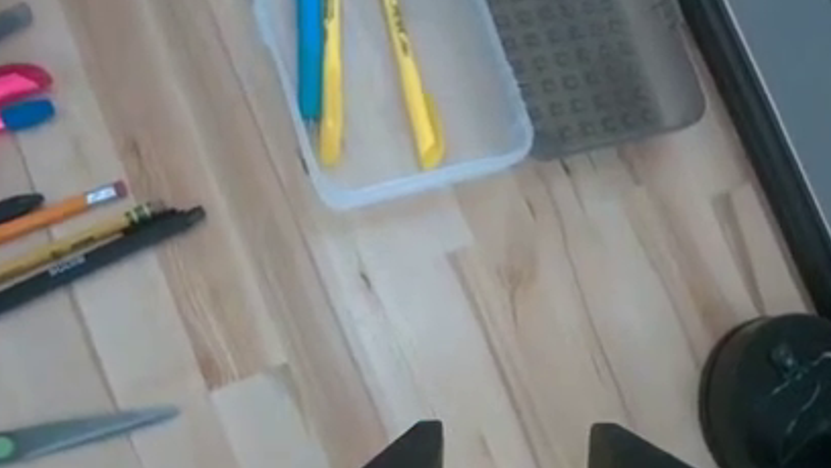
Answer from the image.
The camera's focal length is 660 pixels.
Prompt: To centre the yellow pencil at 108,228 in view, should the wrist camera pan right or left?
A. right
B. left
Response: B

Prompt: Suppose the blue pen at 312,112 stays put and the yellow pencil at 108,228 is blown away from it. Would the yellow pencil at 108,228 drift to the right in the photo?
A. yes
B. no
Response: B

